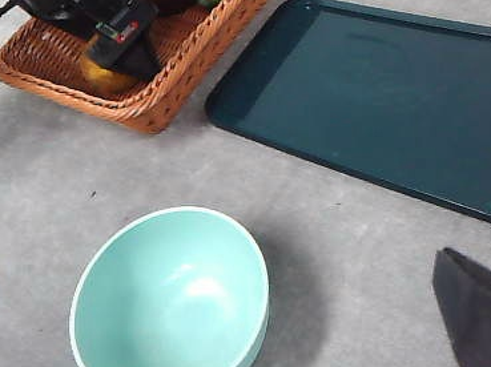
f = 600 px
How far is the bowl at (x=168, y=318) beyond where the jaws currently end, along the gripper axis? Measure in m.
0.209 metres
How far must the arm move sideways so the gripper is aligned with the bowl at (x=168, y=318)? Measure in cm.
Left 2.9 centimetres
